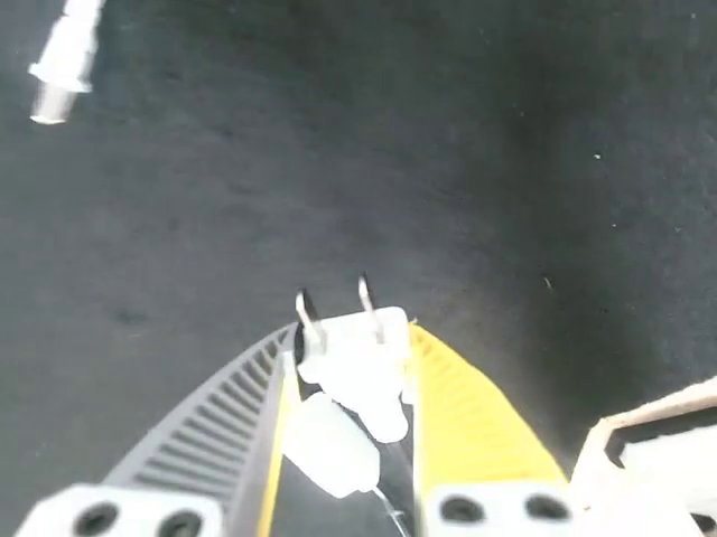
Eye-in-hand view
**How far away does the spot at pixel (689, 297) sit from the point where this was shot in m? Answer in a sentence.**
The spot at pixel (689, 297) has a depth from the camera of 0.220 meters.

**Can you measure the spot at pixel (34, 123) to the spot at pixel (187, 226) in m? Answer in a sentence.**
The segment joining the spot at pixel (34, 123) and the spot at pixel (187, 226) has a length of 0.075 meters.

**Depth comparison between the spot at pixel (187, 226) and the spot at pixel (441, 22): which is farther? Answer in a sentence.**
Comparing the spot at pixel (441, 22) and the spot at pixel (187, 226), the more distant object is the spot at pixel (187, 226).

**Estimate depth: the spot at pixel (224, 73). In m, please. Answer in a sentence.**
Along the camera's viewing axis, the spot at pixel (224, 73) is 0.201 meters out.

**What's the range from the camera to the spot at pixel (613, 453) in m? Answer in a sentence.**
The spot at pixel (613, 453) sits 0.252 meters from the camera.

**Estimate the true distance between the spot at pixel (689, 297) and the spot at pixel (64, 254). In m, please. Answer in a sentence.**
The spot at pixel (64, 254) lies at a distance from the spot at pixel (689, 297) of about 0.280 meters.

